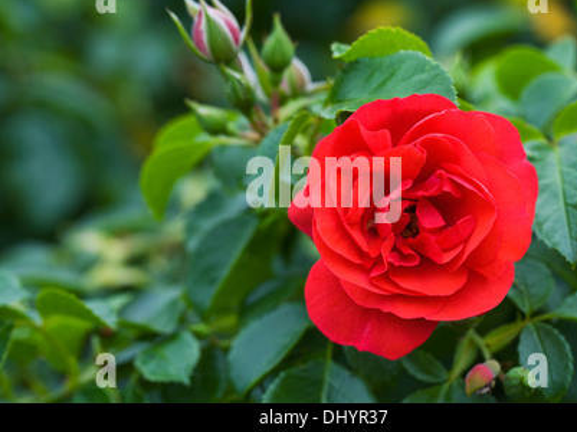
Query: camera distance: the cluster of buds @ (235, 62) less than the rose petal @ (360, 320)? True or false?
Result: false
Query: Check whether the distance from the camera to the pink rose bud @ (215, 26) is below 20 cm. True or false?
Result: false
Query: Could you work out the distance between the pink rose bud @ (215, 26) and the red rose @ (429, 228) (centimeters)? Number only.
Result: 10.8
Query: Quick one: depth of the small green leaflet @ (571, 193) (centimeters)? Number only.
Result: 37.3
